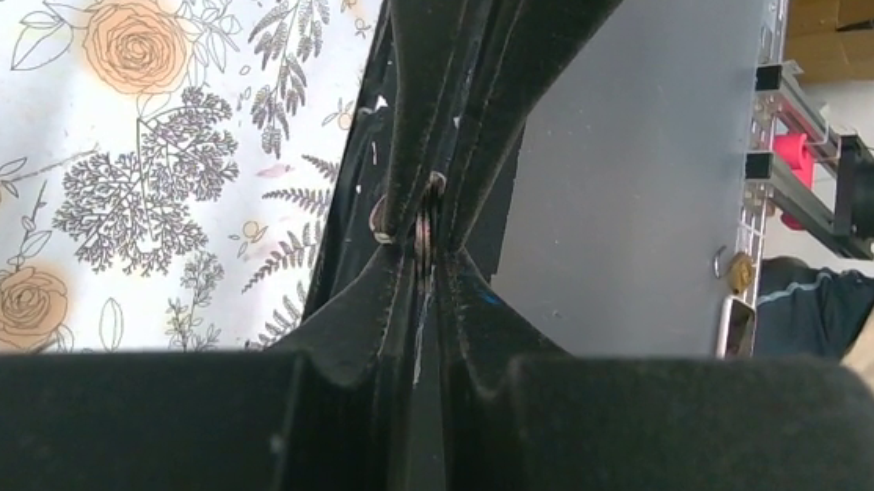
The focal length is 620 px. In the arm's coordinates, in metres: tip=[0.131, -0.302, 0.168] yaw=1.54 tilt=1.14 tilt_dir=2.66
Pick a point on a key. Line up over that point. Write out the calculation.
Key: at (426, 236)
Where the gripper would land: (184, 232)
Offset right in the picture ≈ -0.020 m, after correcting for the viewing angle (in raw pixels, the point is right of the landing spot)
Offset up in the picture ≈ 0.003 m
Picture right, in the arm's axes = (cos(yaw), sin(yaw)) = (cos(1.54), sin(1.54)) = (0.031, 1.000)
Picture up, in the arm's axes = (-sin(yaw), cos(yaw)) = (-1.000, 0.031)
Move = offset right × picture right + offset up × picture up = -0.020 × (0.031, 1.000) + 0.003 × (-1.000, 0.031) = (-0.004, -0.020) m
Target = tip + move = (0.131, -0.302) + (-0.004, -0.020) = (0.127, -0.322) m
Distance to move = √((-0.004)² + (-0.020)²) = 0.02040 m
Already lined up (within 0.02 m)? 0.02040 ≥ 0.02, so no
